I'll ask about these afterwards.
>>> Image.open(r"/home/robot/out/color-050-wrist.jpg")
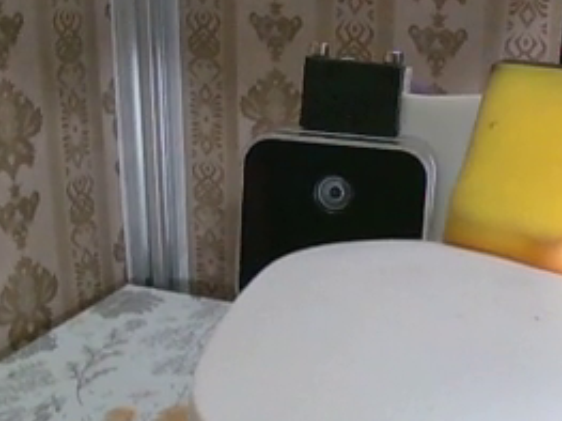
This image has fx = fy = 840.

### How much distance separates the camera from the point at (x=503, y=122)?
10.2 centimetres.

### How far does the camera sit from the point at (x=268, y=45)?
71.8 centimetres.

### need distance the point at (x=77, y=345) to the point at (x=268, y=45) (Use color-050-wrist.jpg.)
28.4 centimetres.

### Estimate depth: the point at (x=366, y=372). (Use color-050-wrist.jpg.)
6.1 centimetres.

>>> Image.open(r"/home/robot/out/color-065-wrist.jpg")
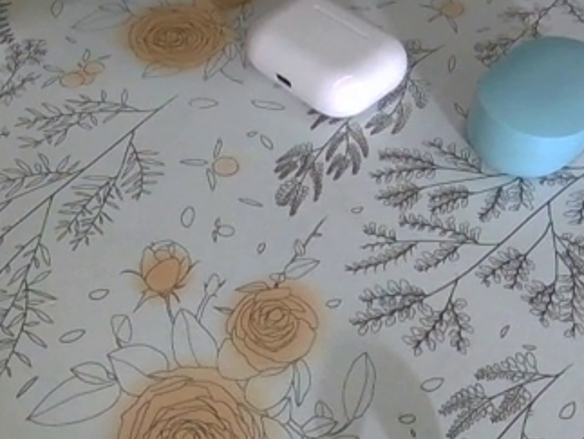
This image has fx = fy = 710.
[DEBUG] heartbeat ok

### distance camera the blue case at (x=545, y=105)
23.8 centimetres.

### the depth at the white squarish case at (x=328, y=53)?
25.7 centimetres.

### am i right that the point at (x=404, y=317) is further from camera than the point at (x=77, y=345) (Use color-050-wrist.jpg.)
No.

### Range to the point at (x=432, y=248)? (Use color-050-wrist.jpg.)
8.8 centimetres.

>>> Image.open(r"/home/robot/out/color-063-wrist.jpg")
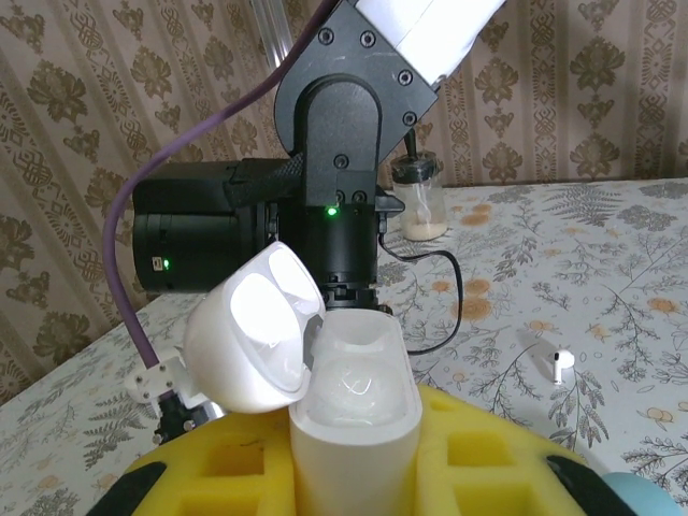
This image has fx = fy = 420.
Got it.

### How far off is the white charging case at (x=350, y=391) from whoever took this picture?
6.6 centimetres.

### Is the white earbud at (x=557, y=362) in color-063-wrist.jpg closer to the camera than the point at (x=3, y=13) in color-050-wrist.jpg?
Yes.

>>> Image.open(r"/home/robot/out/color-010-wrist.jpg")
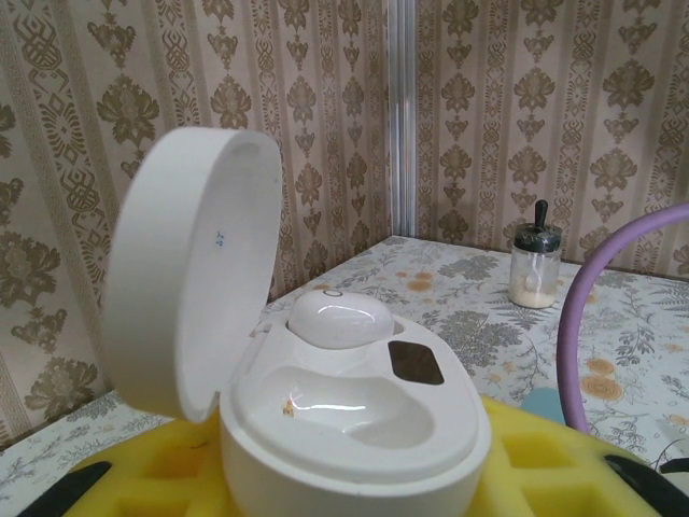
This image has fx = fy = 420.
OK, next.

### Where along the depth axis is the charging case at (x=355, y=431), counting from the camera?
5.7 centimetres.

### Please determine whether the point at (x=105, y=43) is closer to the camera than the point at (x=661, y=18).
Yes.

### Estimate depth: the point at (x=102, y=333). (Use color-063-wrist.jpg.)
56.8 centimetres.

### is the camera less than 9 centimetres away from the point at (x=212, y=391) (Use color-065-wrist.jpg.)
No.

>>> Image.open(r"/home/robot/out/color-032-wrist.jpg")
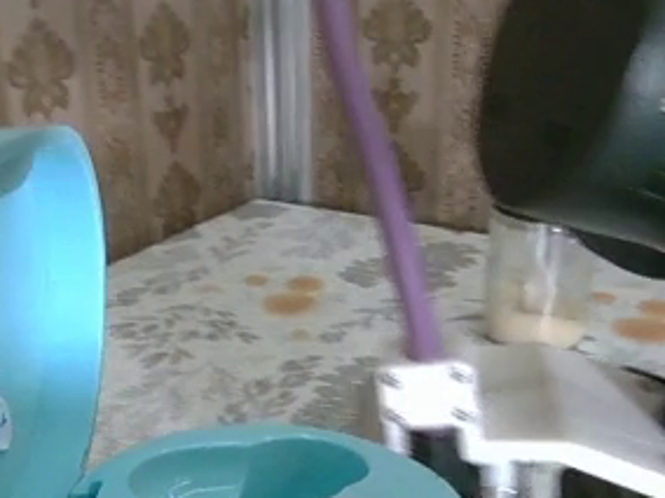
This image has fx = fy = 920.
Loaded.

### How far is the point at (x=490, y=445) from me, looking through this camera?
20.4 centimetres.

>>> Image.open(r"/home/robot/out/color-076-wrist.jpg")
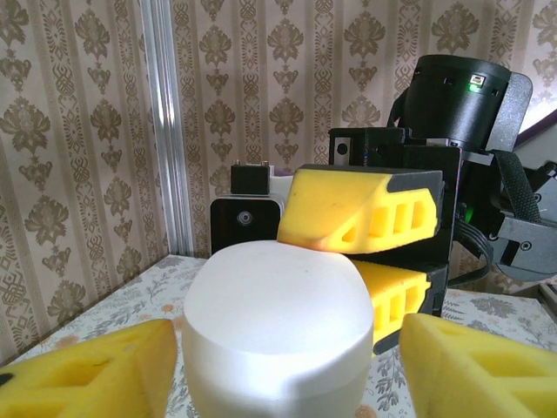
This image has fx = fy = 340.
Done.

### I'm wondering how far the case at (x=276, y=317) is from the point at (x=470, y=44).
62.7 centimetres.

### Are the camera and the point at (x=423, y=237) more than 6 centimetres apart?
Yes.

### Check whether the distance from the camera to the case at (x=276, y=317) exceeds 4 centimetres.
Yes.

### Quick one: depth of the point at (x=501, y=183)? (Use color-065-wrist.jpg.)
25.1 centimetres.

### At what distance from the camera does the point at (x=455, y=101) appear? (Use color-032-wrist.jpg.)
84.4 centimetres.

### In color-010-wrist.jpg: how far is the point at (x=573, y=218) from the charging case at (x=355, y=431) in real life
82.5 centimetres.

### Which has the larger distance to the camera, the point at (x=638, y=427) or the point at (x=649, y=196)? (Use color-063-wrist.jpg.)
The point at (x=649, y=196).

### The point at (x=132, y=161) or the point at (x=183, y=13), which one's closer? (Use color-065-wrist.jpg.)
The point at (x=132, y=161).

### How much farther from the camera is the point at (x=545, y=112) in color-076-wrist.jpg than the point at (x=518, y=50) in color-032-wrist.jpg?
34.4 centimetres.

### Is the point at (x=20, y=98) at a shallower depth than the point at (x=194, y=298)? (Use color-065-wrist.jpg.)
No.

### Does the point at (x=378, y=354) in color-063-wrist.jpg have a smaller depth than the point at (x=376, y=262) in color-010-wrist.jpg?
Yes.

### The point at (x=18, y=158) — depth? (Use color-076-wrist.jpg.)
44.8 centimetres.

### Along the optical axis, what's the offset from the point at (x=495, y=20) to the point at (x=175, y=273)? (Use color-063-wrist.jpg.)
-42.6 centimetres.

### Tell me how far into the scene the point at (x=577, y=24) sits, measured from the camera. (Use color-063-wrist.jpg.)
58.6 centimetres.

